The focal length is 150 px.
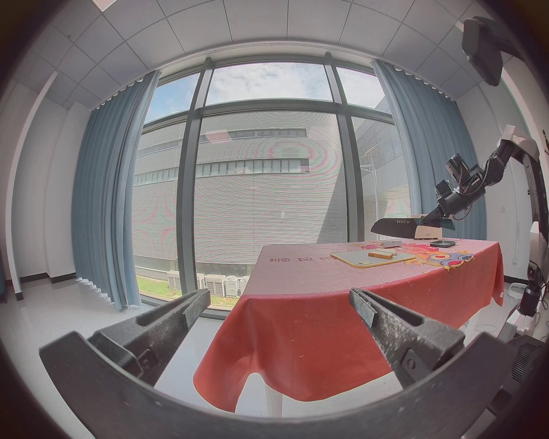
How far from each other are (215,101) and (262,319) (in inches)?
73.87

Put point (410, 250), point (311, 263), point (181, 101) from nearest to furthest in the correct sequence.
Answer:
point (311, 263) → point (410, 250) → point (181, 101)

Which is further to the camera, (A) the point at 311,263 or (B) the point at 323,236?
(B) the point at 323,236

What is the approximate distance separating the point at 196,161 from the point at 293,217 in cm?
105.3

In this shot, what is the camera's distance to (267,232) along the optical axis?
1.263 meters

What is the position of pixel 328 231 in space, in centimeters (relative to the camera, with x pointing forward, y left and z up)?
(125.5, -47.3, -11.1)

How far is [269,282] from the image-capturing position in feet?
0.972

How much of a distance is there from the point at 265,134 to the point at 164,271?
1658mm

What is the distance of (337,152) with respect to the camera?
1.259 meters

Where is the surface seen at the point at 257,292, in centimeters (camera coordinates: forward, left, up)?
(24.7, 3.0, -13.0)

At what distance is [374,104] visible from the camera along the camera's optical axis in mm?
1206

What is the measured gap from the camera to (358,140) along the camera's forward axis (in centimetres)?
124.3

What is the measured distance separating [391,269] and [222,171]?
1.348m

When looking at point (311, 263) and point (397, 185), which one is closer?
point (311, 263)

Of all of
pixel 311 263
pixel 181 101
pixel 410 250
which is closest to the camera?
pixel 311 263

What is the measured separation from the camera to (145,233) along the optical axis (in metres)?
1.250

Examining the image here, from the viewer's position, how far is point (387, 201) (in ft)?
4.034

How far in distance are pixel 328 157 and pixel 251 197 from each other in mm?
785

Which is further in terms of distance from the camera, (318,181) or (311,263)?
(318,181)

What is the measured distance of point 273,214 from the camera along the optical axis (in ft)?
4.144

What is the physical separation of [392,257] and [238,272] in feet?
3.831

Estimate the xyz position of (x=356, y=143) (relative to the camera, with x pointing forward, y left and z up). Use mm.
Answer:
(1107, -706, 652)

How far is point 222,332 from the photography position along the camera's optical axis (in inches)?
7.11
